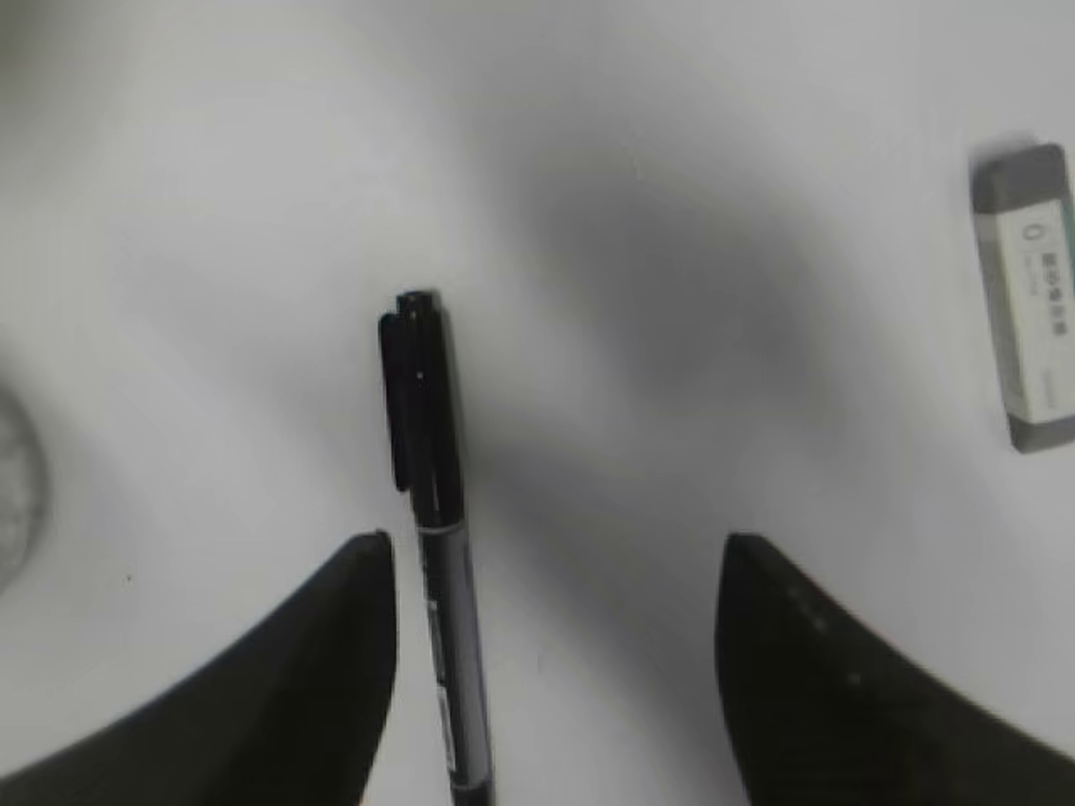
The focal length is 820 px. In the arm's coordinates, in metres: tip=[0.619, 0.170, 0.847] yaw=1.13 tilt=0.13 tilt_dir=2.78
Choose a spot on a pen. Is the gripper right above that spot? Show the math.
Pen: pixel (427, 471)
Where the gripper would land: (552, 442)
Offset right in the image: about -0.027 m
Offset up in the image: about -0.004 m
Image right, in the arm's axes = (cos(yaw), sin(yaw)) = (cos(1.13), sin(1.13)) = (0.427, 0.904)
Image up, in the arm's axes = (-sin(yaw), cos(yaw)) = (-0.904, 0.427)
Move = offset right * image right + offset up * image up = -0.027 * (0.427, 0.904) + (-0.004) * (-0.904, 0.427) = (-0.008, -0.026) m
Goal = tip + move = (0.619, 0.170) + (-0.008, -0.026) = (0.611, 0.144) m
Length of the move = sqrt((-0.008)^2 + (-0.026)^2) = 0.027 m
Lined up (within 0.02 m)? 0.027 >= 0.02, so no
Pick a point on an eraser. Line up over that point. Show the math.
Eraser: pixel (1020, 192)
Where the gripper would land: (552, 442)
Offset right in the image: about 0.093 m
Offset up in the image: about 0.056 m
Image right, in the arm's axes = (cos(yaw), sin(yaw)) = (cos(1.13), sin(1.13)) = (0.427, 0.904)
Image up, in the arm's axes = (-sin(yaw), cos(yaw)) = (-0.904, 0.427)
Move = offset right * image right + offset up * image up = 0.093 * (0.427, 0.904) + 0.056 * (-0.904, 0.427) = (-0.011, 0.108) m
Goal = tip + move = (0.619, 0.170) + (-0.011, 0.108) = (0.608, 0.278) m
Length of the move = sqrt((-0.011)^2 + 0.108^2) = 0.109 m
Lined up already (within 0.02 m)? 0.109 >= 0.02, so no
